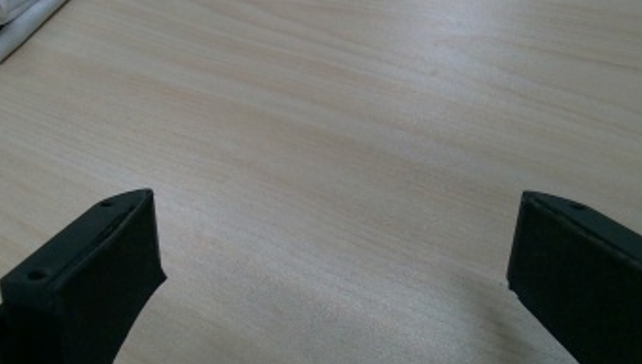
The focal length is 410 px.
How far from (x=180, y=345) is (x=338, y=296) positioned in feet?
0.150

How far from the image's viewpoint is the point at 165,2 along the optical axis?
0.204 metres

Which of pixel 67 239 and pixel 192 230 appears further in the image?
pixel 192 230

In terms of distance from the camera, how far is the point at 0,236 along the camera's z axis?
0.438ft

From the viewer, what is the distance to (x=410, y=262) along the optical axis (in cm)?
12.1

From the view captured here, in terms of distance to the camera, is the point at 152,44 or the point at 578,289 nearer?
the point at 578,289

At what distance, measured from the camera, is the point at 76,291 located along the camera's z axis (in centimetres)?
5.9

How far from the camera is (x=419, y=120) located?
0.150 metres

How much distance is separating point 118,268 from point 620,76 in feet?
0.577

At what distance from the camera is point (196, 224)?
13.2cm

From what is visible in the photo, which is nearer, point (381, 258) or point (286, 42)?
point (381, 258)

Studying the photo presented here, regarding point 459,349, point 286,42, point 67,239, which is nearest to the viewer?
point 67,239

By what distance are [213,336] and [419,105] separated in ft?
0.347

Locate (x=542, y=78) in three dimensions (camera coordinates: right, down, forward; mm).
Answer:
(82, -38, 157)

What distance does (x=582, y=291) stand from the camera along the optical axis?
77mm

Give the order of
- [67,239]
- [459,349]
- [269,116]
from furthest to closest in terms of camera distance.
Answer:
[269,116] → [459,349] → [67,239]

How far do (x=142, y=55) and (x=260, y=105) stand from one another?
0.221 ft

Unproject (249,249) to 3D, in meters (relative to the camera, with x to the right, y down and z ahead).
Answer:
(-0.022, 0.021, 0.126)

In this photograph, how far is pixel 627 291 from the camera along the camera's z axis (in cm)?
6.8

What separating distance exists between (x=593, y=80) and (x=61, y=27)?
0.238 meters

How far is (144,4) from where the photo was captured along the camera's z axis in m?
0.205

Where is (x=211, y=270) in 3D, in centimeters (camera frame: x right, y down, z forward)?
(-3.3, 2.7, 12.3)

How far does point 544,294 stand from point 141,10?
210mm
